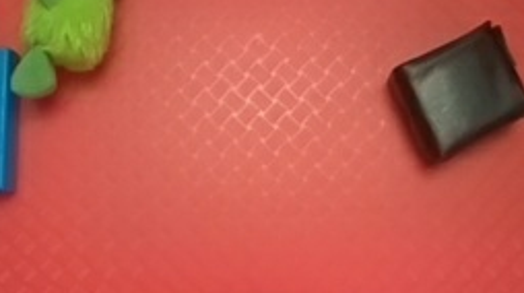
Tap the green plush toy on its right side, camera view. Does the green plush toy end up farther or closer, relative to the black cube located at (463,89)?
Farther.
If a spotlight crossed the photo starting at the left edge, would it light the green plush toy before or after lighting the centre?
Before.
